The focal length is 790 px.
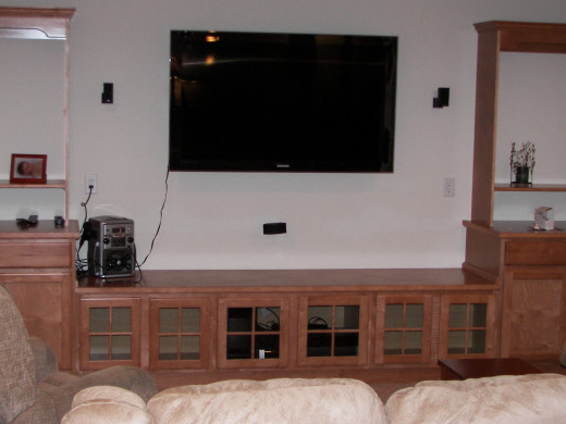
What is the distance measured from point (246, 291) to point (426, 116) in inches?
64.3

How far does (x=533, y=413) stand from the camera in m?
2.05

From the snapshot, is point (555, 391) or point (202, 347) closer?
point (555, 391)

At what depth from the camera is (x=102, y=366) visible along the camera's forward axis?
4384 mm

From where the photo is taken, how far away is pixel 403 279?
186 inches

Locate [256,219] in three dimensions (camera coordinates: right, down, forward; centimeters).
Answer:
(-17, 4, 492)

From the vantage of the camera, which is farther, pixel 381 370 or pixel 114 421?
pixel 381 370

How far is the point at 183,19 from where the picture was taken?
4690mm

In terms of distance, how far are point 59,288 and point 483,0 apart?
123 inches

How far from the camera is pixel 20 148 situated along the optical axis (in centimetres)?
462

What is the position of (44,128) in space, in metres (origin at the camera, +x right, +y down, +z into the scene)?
(-1.43, -0.50, 4.65)

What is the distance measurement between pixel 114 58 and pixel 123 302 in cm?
146

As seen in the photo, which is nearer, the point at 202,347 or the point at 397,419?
the point at 397,419

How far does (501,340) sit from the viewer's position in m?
4.72

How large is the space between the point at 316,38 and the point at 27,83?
1.74 metres

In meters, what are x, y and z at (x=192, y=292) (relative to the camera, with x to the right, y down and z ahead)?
(-0.51, 0.45, 4.40)

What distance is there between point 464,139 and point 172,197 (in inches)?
74.1

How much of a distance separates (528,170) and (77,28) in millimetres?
2872

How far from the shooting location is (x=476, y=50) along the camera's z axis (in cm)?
502

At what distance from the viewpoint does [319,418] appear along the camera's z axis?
195 centimetres

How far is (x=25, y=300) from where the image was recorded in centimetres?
427
